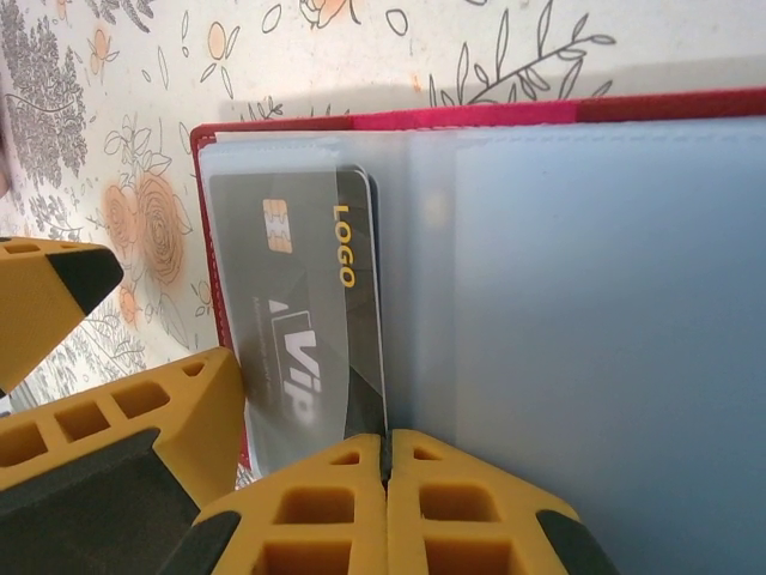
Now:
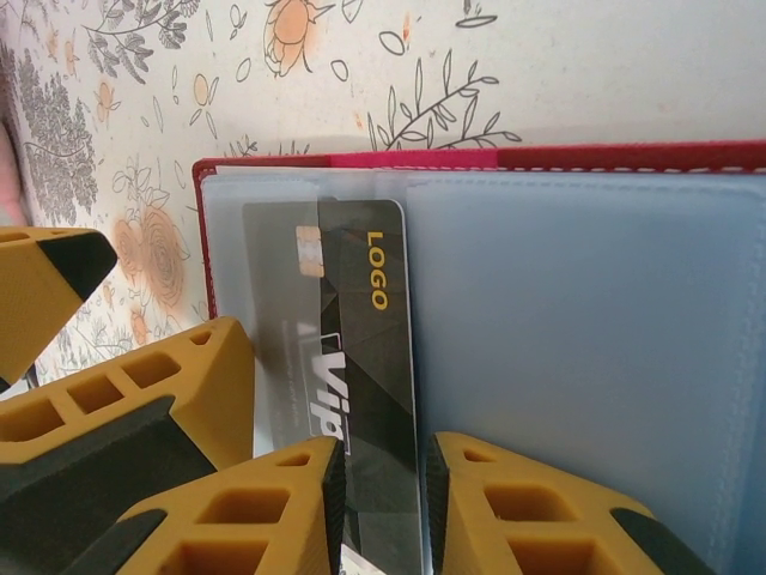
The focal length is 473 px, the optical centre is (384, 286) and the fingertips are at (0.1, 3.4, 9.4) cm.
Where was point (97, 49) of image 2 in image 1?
out of view
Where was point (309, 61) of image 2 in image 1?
[357, 10]
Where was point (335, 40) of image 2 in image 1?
out of view
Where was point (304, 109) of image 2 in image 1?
[346, 68]
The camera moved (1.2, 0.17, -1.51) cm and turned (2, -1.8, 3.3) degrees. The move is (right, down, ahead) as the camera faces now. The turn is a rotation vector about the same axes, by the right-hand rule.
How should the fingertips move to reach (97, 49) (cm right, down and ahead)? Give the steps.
Same point in image 1: out of view, so can't triangulate
Estimated depth: about 20.0 cm
Right of the camera: about -12.3 cm
Down from the camera: about -10.1 cm
From the fingertips = (right, down, depth) - fingertips = (-12.3, -10.1, 20.0) - (0.1, 3.4, 9.4) = (-12.4, -13.5, 10.6) cm
Would the fingertips close on that exact spot? no
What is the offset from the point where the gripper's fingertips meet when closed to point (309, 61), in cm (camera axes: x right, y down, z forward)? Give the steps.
Same point in image 1: (357, 10)
Lens distortion: small
With the camera's turn undone = (357, 10) rotated by (-2, 1.8, -3.3) degrees = (357, 34)
Disparity in x = 357 - 309 = 48 px
Pixels from centre = 357 - 384 = -27 px
Depth = (focal length * move right - pixels from centre * move ahead) / disparity = (473 * 1.2 - (-27) * (-1.51)) / 48 = (567.6 - 40.77) / 48 = 526.83 / 48 = 11.0 cm
Right of the camera = (x - centre x) * depth / focal length = (309 - 384) * 11.0 / 473 = -1.7 cm
Down from the camera = (y - centre y) * depth / focal length = (61 - 286) * 11.0 / 473 = -5.2 cm
From the fingertips = (right, down, depth) - fingertips = (-1.7, -5.2, 11.0) - (0.1, 3.4, 9.4) = (-1.8, -8.6, 1.6) cm
Would the fingertips close on that exact spot? no
